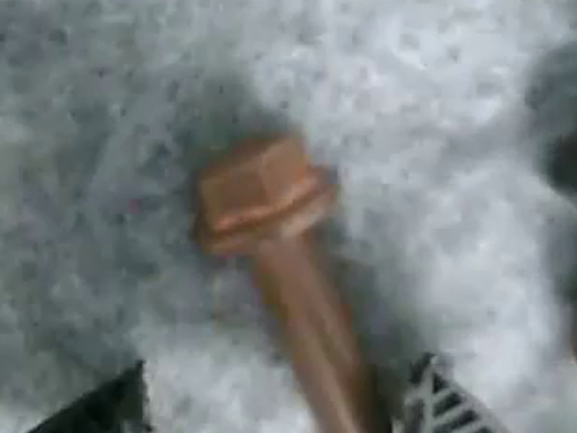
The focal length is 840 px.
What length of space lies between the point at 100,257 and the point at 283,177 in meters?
0.028

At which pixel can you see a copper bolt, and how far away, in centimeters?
[295,293], 11.4 centimeters

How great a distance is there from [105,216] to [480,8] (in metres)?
0.057

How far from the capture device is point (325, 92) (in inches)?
4.59

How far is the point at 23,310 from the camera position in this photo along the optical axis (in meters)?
0.113

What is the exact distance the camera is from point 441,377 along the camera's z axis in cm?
11.6

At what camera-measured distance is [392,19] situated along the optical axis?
117mm

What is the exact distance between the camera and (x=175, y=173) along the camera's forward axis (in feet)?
0.375

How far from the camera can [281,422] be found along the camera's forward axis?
0.399 feet

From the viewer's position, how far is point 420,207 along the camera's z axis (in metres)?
0.121

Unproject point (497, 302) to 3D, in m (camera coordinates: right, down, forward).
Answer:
(0.029, 0.012, 0.125)

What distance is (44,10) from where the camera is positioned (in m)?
0.108

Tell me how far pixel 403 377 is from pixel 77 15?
0.222ft

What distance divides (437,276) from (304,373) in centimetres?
2.3

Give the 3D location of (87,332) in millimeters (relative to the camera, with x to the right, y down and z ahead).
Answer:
(-28, 16, 115)
